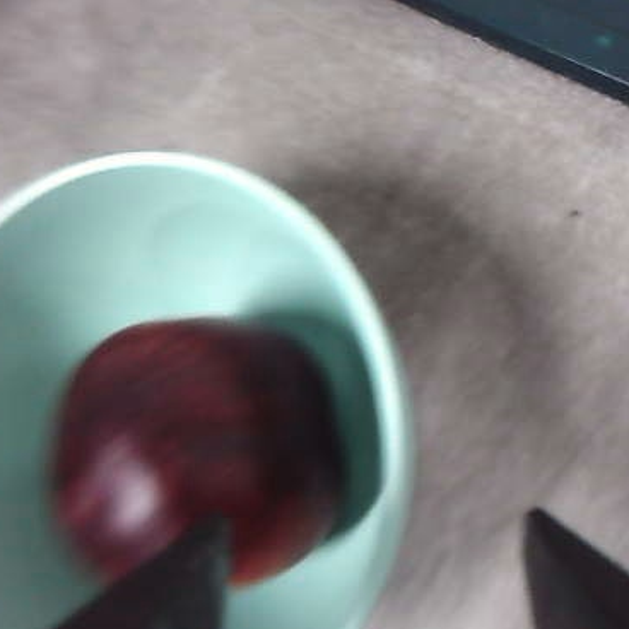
jaw tip to the bowl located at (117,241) distance (cm) = 9.8
